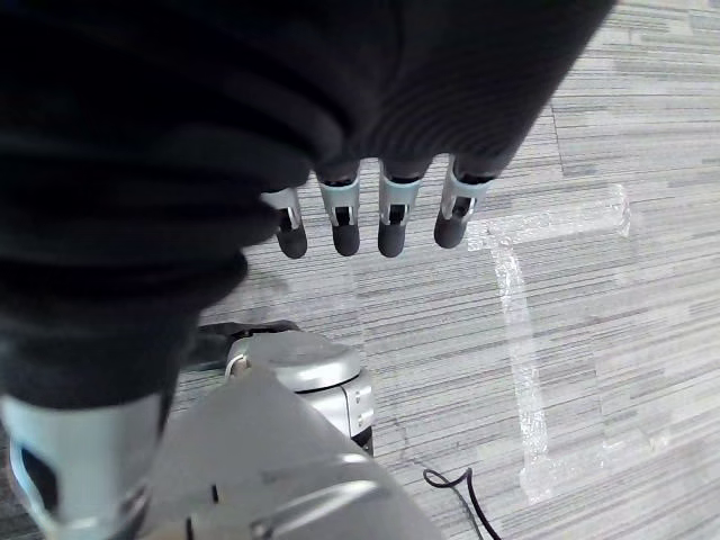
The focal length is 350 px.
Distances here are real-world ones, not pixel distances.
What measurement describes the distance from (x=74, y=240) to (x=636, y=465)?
1055mm

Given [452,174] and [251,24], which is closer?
[251,24]

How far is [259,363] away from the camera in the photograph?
27.6 centimetres

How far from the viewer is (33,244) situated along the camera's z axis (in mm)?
67

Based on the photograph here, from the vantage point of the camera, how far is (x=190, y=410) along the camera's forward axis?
0.216 meters

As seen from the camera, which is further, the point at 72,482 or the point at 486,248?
the point at 486,248

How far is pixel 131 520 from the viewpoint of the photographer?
0.386 feet

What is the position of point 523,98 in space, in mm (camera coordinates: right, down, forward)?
(37, -38, 72)

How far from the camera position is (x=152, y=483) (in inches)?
5.52

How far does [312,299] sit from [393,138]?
20.27 inches

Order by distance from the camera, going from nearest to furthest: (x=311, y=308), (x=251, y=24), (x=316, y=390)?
(x=251, y=24)
(x=316, y=390)
(x=311, y=308)

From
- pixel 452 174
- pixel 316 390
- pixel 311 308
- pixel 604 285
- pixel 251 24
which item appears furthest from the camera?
pixel 604 285

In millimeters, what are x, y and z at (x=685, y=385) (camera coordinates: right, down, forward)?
(784, 225, 805)

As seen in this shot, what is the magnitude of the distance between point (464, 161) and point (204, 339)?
1.623 feet

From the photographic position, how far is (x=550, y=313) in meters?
0.711

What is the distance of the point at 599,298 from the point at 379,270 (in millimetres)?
490

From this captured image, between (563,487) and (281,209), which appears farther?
(563,487)

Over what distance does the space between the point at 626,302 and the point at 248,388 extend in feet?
2.806

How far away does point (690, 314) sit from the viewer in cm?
81.5

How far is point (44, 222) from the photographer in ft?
0.214

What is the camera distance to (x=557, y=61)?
0.064 metres

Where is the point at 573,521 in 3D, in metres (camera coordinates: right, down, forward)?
(0.469, 0.476, 0.719)

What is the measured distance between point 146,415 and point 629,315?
95.5cm
